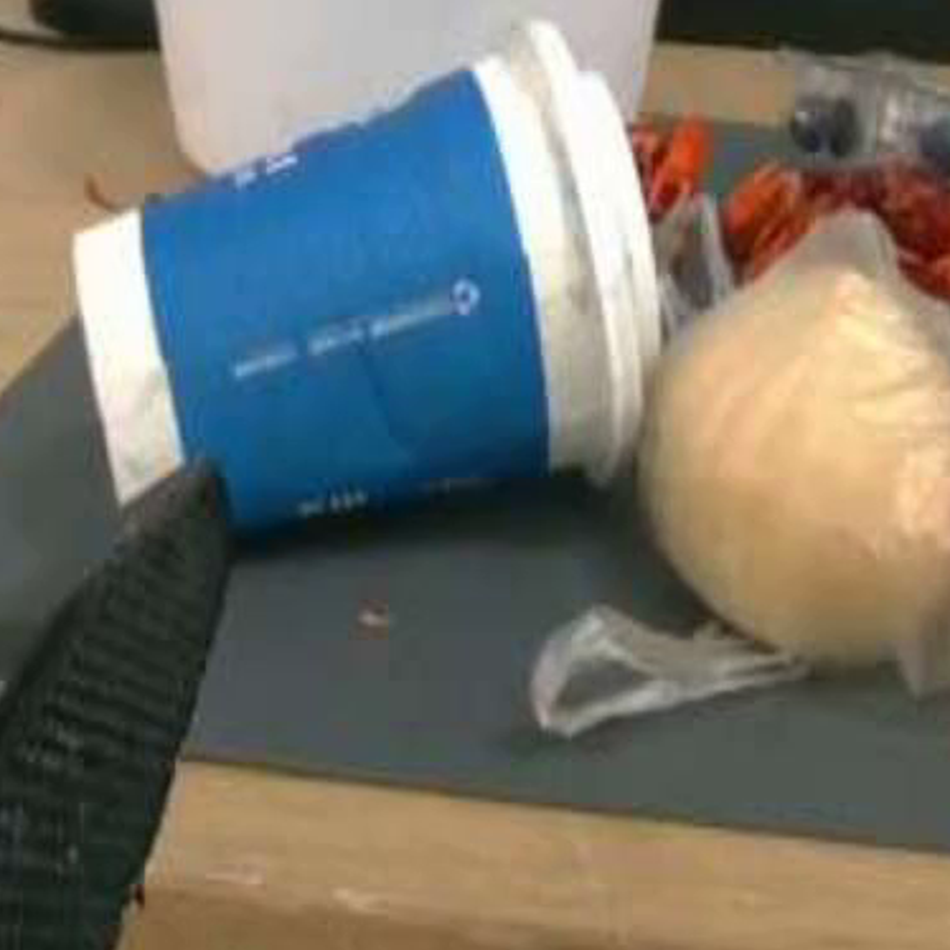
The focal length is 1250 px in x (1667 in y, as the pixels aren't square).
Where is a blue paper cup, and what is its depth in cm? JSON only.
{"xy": [400, 306], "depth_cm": 27.4}
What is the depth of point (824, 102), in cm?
49.7
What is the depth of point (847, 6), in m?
0.72
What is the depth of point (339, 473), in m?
0.28
